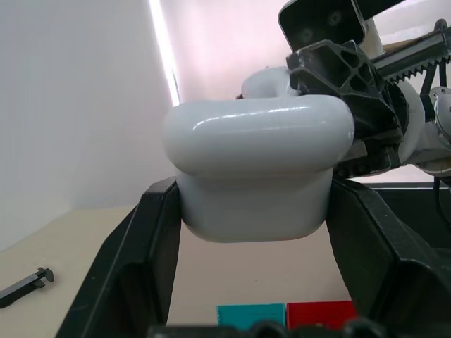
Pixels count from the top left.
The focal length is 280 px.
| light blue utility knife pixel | light blue utility knife not found |
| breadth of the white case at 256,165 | 45 mm |
